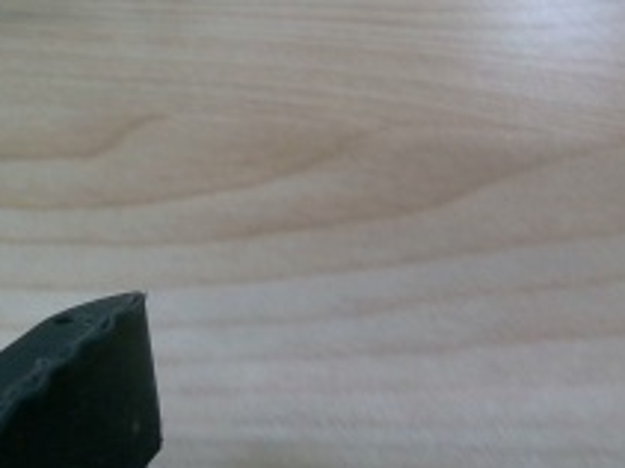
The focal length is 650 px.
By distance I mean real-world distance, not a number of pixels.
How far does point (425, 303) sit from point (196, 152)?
65 mm

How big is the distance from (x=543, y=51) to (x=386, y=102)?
4.0 centimetres

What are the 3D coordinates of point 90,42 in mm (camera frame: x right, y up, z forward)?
(-56, 49, 182)

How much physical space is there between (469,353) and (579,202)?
40mm

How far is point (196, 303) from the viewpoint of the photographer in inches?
5.15

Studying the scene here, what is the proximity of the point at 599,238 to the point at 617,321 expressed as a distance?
0.018 metres

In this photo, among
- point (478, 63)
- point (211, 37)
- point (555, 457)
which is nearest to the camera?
point (555, 457)

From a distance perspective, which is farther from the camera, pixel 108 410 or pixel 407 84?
pixel 407 84

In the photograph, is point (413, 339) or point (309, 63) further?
point (309, 63)

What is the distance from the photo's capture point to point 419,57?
6.15 inches

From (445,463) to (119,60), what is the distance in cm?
13.0

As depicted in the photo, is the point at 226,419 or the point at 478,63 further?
the point at 478,63

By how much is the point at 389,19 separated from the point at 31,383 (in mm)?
129

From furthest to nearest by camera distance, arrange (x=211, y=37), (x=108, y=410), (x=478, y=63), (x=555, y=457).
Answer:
(x=211, y=37)
(x=478, y=63)
(x=555, y=457)
(x=108, y=410)

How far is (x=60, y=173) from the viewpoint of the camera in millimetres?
158

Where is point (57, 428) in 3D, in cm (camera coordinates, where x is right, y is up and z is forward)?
(-2.6, -2.0, 7.0)

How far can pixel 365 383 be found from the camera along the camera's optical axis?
0.114 m

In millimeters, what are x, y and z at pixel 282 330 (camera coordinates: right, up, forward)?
(-5, -18, 124)

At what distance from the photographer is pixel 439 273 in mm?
123

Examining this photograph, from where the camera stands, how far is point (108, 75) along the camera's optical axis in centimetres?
17.3

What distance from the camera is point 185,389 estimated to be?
121mm

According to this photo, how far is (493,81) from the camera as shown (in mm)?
147

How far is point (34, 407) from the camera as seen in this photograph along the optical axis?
0.067 meters
